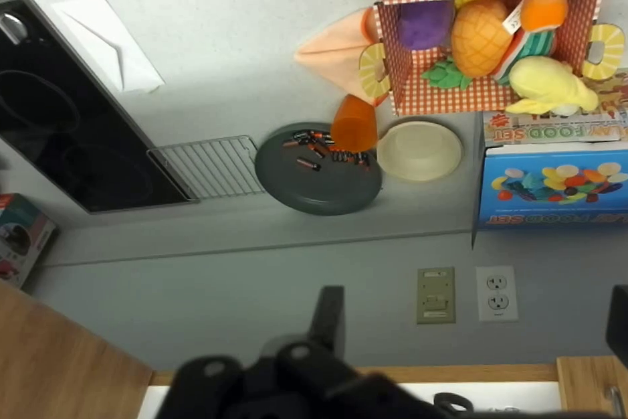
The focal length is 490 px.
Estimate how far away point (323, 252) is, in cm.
102.6
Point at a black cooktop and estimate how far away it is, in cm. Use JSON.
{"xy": [21, 81], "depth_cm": 87.2}
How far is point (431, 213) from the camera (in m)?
0.992
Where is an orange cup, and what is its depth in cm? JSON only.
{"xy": [354, 124], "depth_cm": 79.5}
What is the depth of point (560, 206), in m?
0.761
